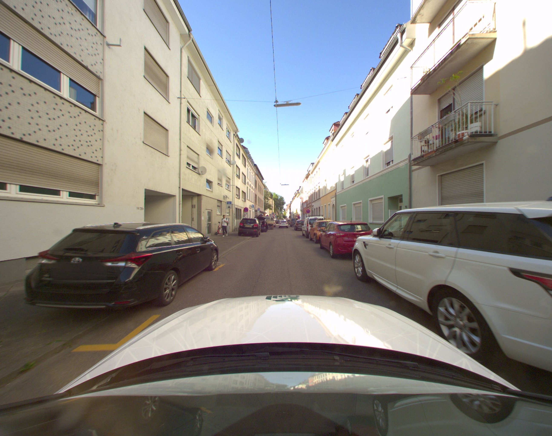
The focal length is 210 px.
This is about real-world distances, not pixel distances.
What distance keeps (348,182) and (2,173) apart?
18.9 meters

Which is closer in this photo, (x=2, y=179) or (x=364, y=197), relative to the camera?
(x=2, y=179)

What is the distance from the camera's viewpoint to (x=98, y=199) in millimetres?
8202

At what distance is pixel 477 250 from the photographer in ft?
7.18

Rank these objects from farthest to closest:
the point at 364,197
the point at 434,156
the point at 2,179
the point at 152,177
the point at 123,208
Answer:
the point at 364,197
the point at 152,177
the point at 123,208
the point at 434,156
the point at 2,179

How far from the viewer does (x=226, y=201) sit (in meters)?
21.3

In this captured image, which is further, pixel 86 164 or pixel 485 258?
pixel 86 164

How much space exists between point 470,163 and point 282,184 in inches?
1183

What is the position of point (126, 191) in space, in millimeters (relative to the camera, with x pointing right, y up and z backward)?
(-5846, 942, -7858)

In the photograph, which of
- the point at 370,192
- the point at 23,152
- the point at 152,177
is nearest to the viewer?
the point at 23,152

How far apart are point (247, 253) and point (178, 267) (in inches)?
205

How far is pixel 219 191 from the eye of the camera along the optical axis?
19.6 metres

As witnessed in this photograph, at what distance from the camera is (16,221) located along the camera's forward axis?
15.2ft

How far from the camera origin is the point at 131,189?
817 centimetres

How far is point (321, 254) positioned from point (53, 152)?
9185 millimetres

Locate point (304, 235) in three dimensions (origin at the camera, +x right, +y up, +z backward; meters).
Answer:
(2.40, -1.79, -20.19)

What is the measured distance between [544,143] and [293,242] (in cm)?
1097

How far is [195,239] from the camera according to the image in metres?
5.17

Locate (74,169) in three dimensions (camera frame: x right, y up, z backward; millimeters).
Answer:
(-6001, 1353, -6021)

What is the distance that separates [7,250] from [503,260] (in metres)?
8.39

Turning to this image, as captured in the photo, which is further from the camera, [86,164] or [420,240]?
[86,164]

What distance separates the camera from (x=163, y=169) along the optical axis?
409 inches

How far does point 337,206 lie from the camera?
73.5 feet
